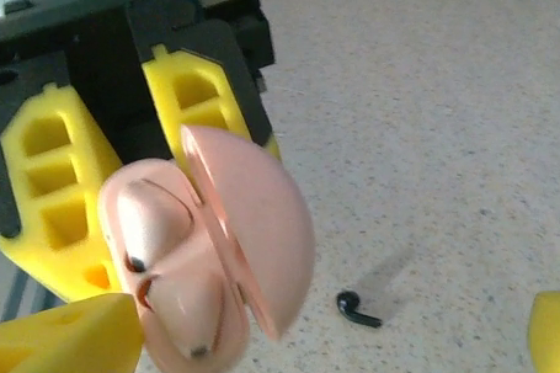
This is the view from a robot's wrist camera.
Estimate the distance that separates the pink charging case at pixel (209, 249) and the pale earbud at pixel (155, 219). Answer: 1.2 cm or so.
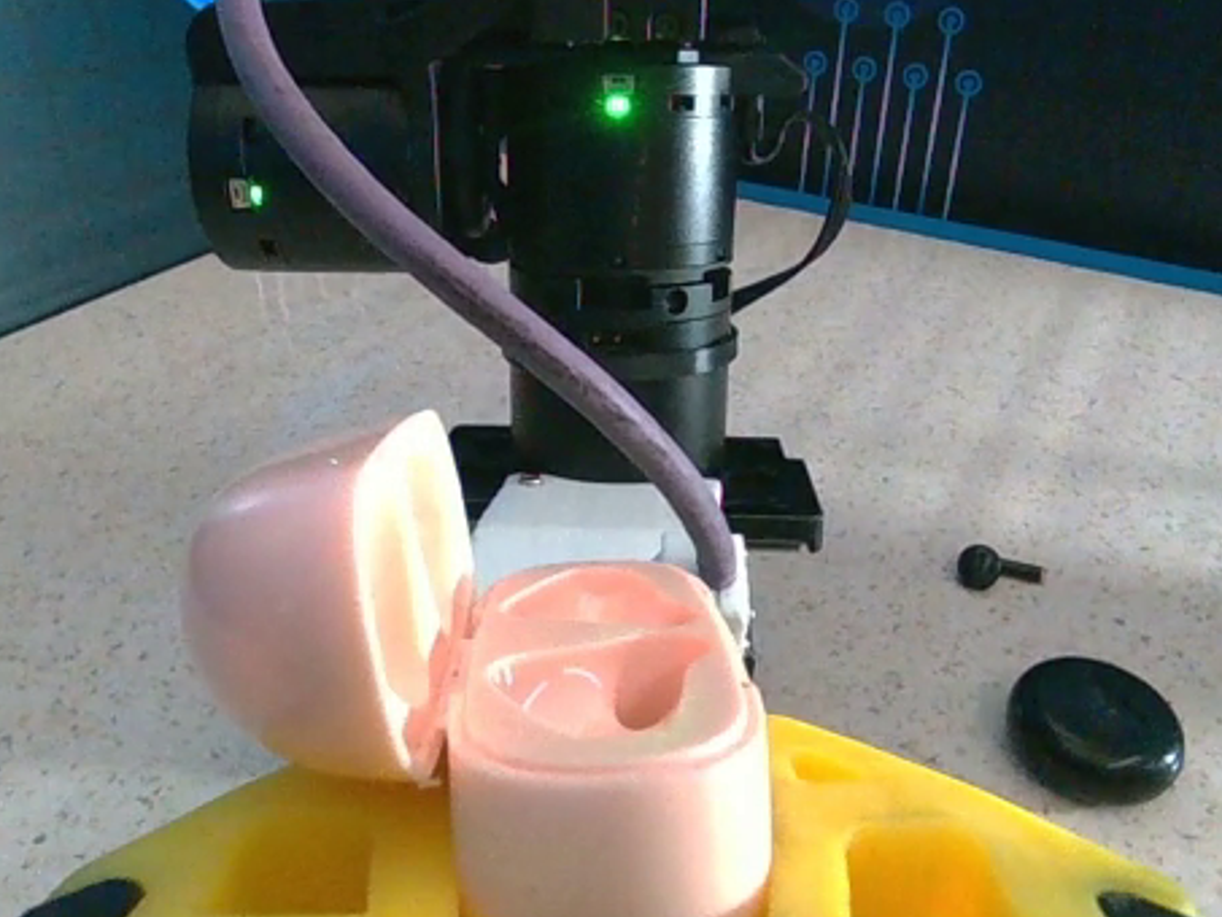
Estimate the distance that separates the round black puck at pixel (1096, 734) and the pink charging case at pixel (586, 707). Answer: 28.4 cm or so.
